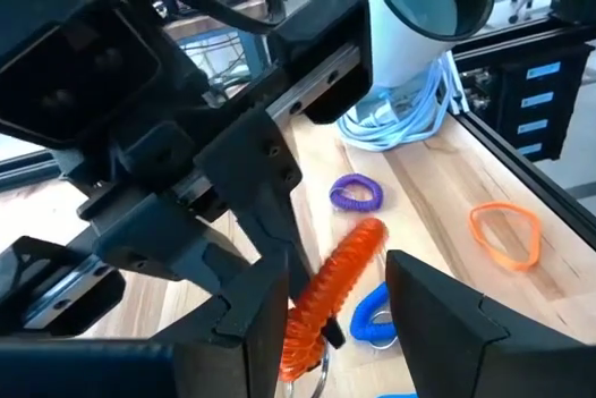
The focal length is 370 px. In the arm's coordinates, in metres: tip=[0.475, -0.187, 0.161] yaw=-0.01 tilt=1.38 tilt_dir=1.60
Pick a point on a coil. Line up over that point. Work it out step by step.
Coil: at (335, 289)
Going straight down, the gripper lands at: (339, 285)
Gap right in the picture ~ -0.002 m
Gap up in the picture ~ 0.001 m
Picture right, in the arm's axes = (cos(yaw), sin(yaw)) = (cos(-0.01), sin(-0.01)) = (1.000, -0.010)
Picture up, in the arm's axes = (-sin(yaw), cos(yaw)) = (0.010, 1.000)
Move = gap right * picture right + gap up * picture up = -0.002 * (1.000, -0.010) + 0.001 * (0.010, 1.000) = (-0.002, 0.001) m
Goal = tip + move = (0.475, -0.187) + (-0.002, 0.001) = (0.473, -0.186) m
Distance to move = sqrt((-0.002)**2 + 0.001**2) = 0.002 m
Already lined up (within 0.02 m)? 0.002 < 0.02, so yes
